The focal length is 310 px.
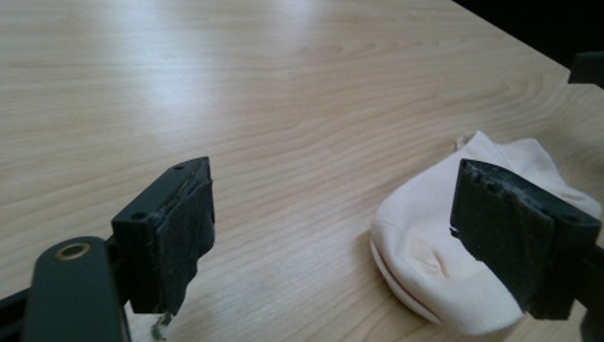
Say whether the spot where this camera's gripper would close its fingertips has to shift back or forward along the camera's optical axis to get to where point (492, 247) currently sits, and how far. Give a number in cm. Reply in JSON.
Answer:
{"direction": "back", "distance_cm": 3.2}

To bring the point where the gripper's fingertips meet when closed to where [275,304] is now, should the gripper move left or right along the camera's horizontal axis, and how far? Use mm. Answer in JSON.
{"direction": "left", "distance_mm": 21}

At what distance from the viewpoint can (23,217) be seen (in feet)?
0.411

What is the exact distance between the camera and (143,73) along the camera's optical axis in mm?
205

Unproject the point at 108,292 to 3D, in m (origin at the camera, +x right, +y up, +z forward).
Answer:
(-0.032, -0.020, 0.051)

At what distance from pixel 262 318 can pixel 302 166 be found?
0.293ft

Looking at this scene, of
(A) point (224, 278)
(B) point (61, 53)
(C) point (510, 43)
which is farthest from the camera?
(C) point (510, 43)

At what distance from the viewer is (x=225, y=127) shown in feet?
0.626

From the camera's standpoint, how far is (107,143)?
16.1cm

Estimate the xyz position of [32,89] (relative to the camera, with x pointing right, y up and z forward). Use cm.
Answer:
(-15.1, 4.6, 17.2)

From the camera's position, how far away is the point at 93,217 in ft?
0.435

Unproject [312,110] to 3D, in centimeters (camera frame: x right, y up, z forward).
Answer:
(0.8, 4.4, 22.6)

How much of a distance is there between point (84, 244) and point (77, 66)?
18.2 centimetres

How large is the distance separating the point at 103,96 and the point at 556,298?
0.723 ft

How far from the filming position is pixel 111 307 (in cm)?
4.8

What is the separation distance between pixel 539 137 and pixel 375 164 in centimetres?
19.8

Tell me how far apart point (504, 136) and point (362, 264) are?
21.0cm

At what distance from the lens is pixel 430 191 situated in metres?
0.168

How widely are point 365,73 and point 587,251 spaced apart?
24.8 cm

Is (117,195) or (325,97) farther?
(325,97)

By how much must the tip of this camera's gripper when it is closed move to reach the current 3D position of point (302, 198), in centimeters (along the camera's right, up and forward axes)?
(-0.9, -0.7, 5.5)

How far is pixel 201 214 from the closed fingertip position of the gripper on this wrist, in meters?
0.046

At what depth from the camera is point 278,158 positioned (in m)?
0.184

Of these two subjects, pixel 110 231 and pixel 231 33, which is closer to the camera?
pixel 110 231

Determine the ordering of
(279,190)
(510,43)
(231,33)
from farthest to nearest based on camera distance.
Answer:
(510,43), (231,33), (279,190)

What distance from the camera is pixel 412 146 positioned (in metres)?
0.228

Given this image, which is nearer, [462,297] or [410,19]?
[462,297]
